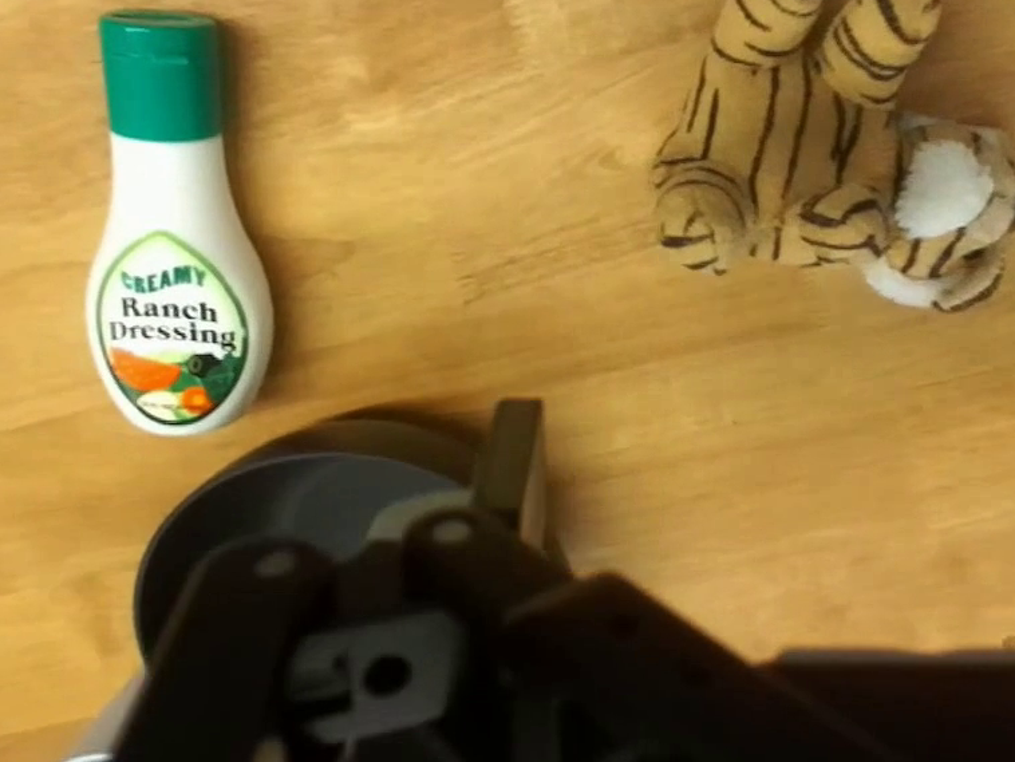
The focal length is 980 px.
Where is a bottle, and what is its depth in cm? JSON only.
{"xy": [170, 225], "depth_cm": 33.8}
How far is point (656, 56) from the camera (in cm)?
34.7
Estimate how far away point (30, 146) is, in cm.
36.6
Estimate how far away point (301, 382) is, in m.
0.405
